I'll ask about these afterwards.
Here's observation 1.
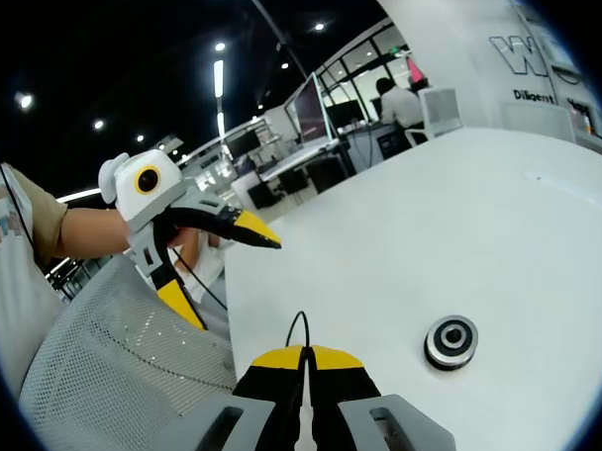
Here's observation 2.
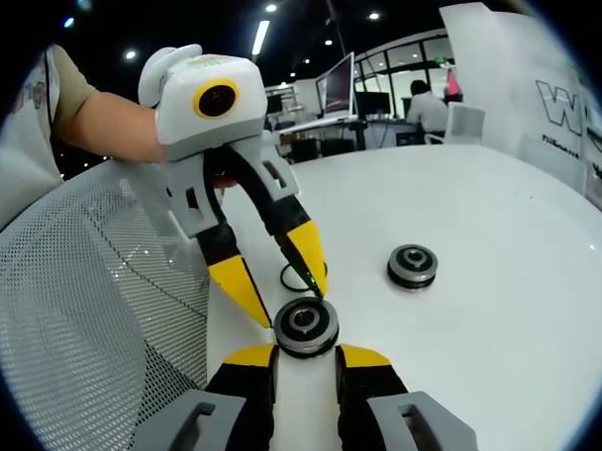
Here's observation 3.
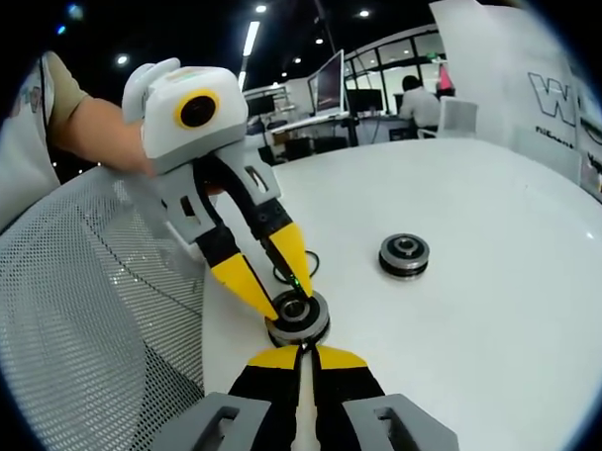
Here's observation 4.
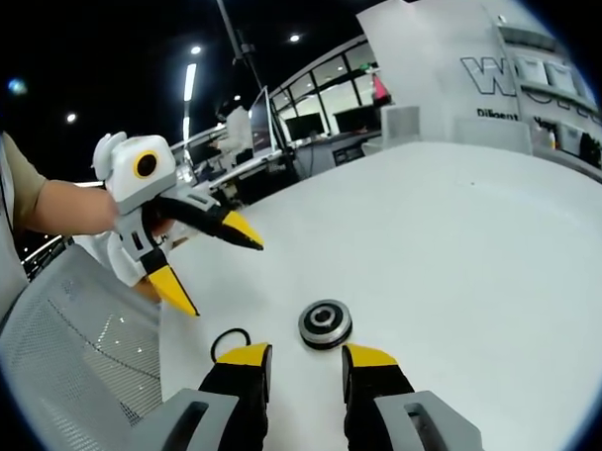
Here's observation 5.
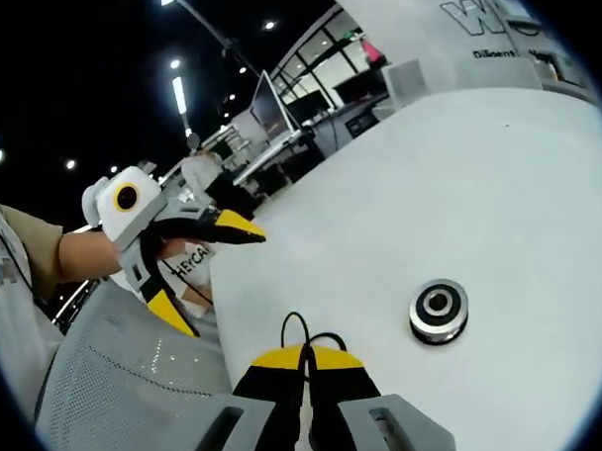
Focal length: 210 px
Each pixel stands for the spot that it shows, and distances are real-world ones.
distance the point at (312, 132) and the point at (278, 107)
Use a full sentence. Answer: In the real scene, the point at (312, 132) and the point at (278, 107) are separated by 17.7 cm, point to point.
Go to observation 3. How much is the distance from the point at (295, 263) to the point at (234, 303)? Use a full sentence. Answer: The point at (295, 263) and the point at (234, 303) are 7.6 cm apart.
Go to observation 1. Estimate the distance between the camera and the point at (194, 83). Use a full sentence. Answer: Measured from the camera, the point at (194, 83) is 224.6 cm away.
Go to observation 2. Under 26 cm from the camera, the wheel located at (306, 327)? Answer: yes
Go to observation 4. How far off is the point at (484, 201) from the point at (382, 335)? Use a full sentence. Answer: The real-world distance between the point at (382, 335) and the point at (484, 201) is approximately 30.3 cm.
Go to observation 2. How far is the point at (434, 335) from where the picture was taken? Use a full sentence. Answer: From the lens, the point at (434, 335) is about 10.5 cm away.
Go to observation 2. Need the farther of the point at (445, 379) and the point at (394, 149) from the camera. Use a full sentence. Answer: Between the point at (445, 379) and the point at (394, 149), the greater distance from the camera belongs to the point at (394, 149).
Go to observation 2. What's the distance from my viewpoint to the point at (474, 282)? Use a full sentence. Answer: Relative to the camera, the point at (474, 282) sits at a depth of 13.0 cm.
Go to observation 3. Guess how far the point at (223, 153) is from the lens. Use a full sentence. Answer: The distance between the lens and the point at (223, 153) is 14.6 cm.
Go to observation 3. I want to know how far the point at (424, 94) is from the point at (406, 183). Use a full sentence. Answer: The distance of the point at (424, 94) from the point at (406, 183) is about 184.6 cm.
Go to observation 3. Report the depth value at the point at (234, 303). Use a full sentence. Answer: From the lens, the point at (234, 303) is about 16.3 cm away.
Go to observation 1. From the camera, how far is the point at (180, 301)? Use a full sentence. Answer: Relative to the camera, the point at (180, 301) sits at a depth of 12.9 cm.
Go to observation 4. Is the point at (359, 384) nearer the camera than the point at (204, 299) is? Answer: yes
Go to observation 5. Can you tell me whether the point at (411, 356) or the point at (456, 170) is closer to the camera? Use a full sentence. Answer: Looking at the point at (411, 356) and the point at (456, 170), what sits nearer the lens is the point at (411, 356).
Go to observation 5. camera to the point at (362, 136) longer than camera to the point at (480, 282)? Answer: yes
